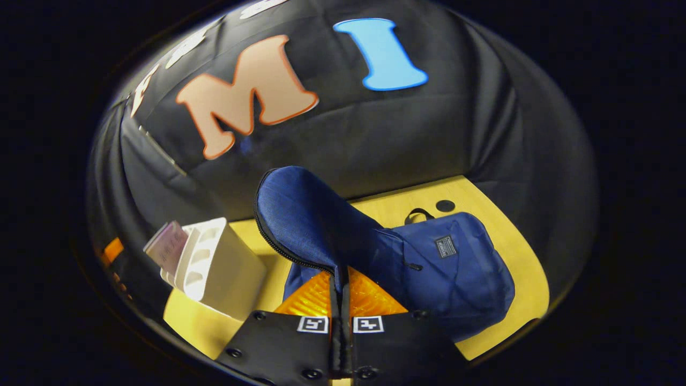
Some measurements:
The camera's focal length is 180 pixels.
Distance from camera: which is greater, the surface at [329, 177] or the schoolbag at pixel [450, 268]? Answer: The surface at [329, 177] lies farther out.
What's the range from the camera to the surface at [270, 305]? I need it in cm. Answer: It's 30.1cm away.
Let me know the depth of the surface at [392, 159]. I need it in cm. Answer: Around 47.2cm.
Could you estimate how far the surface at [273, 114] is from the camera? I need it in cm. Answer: 36.1cm or so.
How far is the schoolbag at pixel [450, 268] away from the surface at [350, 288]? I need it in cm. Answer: About 22.8cm, straight-line.
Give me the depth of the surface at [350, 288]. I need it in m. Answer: 0.101m.
